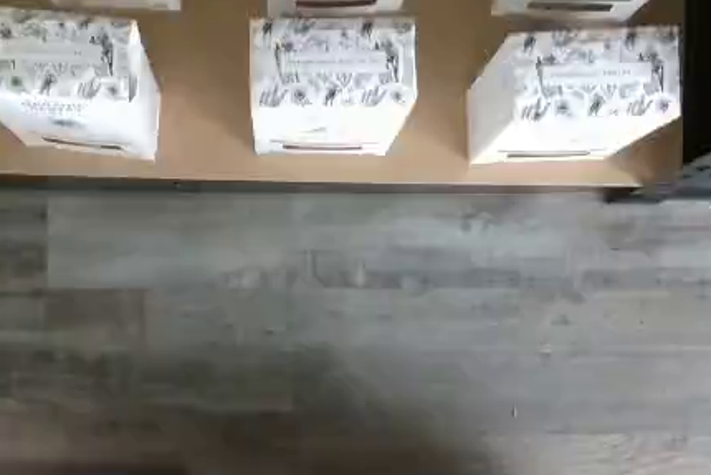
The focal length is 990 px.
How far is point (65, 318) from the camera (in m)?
0.99
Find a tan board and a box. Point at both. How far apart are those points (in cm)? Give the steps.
Tan board: pixel (197, 43), depth ~ 91.8 cm
Box: pixel (334, 80), depth ~ 73.5 cm
Offset in the image plane ~ 13.9 cm
Depth offset = 91.8 - 73.5 = 18.3 cm
Distance = sqrt(offset in the image plane**2 + depth offset**2) = sqrt(13.9**2 + 18.3**2) = 23.0 cm
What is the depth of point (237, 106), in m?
0.92
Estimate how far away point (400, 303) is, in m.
0.98
